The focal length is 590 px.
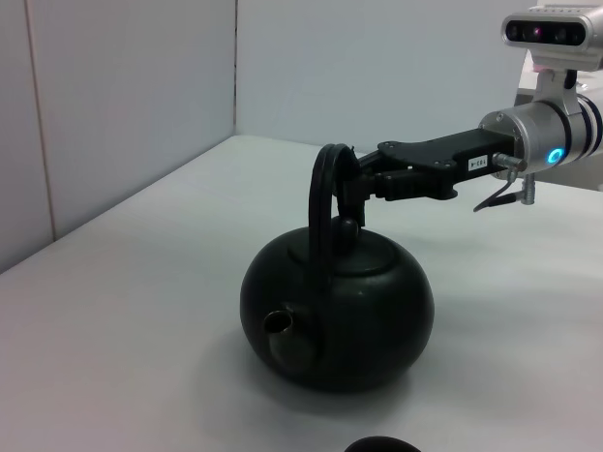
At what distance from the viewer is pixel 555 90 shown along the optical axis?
0.431 metres

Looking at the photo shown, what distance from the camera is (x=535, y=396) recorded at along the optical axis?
16.12 inches

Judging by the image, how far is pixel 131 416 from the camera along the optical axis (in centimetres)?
37.0

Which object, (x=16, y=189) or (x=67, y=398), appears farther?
(x=16, y=189)

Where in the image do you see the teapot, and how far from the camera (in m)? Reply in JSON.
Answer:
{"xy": [337, 309], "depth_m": 0.357}

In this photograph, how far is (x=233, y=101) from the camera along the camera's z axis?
89.7 centimetres

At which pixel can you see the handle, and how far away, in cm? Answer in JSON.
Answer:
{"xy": [325, 202], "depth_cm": 35.8}

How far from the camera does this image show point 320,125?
88.2cm

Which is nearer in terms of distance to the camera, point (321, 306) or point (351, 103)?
point (321, 306)

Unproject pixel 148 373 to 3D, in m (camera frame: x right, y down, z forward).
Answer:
(-0.106, 0.102, 0.408)

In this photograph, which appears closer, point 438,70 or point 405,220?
point 405,220

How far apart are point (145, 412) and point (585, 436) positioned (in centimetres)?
27.8

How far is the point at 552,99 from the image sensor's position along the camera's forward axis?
435 millimetres

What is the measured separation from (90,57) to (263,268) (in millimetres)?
319

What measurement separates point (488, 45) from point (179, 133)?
41.3cm

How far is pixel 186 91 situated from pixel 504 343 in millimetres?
500

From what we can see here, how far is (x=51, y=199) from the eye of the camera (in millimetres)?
562

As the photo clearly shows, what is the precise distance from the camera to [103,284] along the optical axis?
1.666ft

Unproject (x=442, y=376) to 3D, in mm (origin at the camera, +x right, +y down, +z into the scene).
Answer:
(101, 107, 423)
